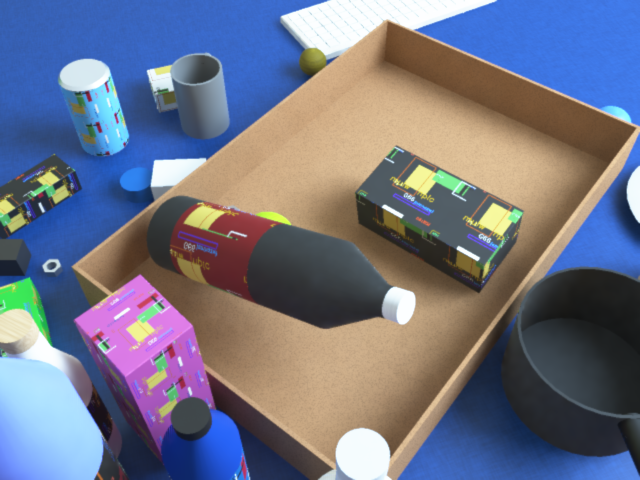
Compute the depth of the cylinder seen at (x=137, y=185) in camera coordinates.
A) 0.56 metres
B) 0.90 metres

B

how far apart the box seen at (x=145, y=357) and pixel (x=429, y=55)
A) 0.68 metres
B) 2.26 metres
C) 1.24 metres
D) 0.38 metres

A

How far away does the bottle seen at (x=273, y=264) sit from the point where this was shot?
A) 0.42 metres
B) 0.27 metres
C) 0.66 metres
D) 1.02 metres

C

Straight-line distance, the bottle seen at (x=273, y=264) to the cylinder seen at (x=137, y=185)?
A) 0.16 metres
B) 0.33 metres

B

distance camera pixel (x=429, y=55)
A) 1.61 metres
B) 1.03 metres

B

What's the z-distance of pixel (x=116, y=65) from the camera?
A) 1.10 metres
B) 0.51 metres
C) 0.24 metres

A

